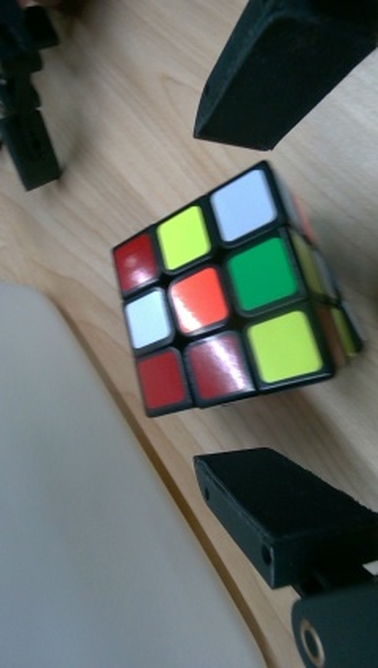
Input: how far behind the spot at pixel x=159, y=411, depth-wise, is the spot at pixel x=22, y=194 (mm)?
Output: 138 mm
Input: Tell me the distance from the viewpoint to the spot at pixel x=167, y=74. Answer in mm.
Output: 170 mm
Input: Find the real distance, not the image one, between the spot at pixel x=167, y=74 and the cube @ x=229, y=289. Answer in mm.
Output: 146 mm
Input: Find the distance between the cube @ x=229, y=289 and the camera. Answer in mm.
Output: 88 mm
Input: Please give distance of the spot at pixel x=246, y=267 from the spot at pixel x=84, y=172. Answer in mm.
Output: 162 mm
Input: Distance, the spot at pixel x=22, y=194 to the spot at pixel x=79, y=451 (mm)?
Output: 189 mm
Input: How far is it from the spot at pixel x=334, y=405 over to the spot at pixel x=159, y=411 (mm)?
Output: 69 mm
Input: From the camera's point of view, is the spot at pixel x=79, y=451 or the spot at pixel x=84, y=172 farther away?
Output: The spot at pixel x=84, y=172
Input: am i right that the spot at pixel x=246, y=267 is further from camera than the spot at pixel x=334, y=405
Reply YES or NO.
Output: NO
